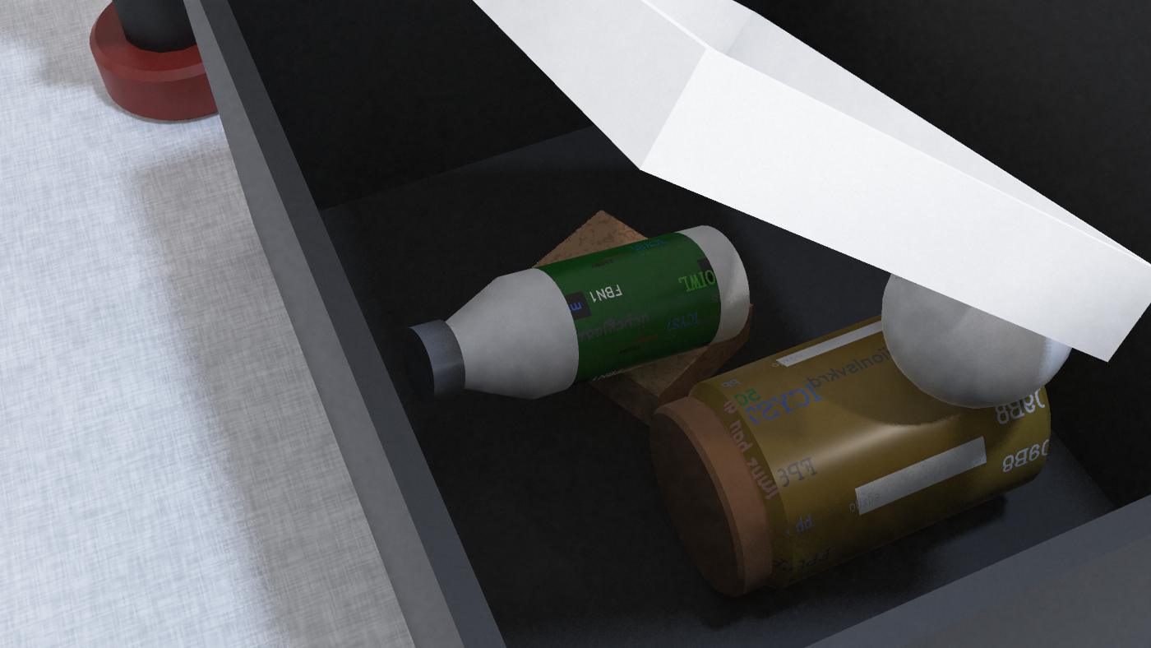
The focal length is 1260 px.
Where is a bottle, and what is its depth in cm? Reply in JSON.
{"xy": [584, 319], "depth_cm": 48.6}
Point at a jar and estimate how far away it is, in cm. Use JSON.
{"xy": [828, 460], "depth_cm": 45.6}
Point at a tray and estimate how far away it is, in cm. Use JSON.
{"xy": [827, 159], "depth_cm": 29.6}
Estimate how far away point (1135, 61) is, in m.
0.436
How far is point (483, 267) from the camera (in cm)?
62.2
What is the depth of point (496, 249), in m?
0.630
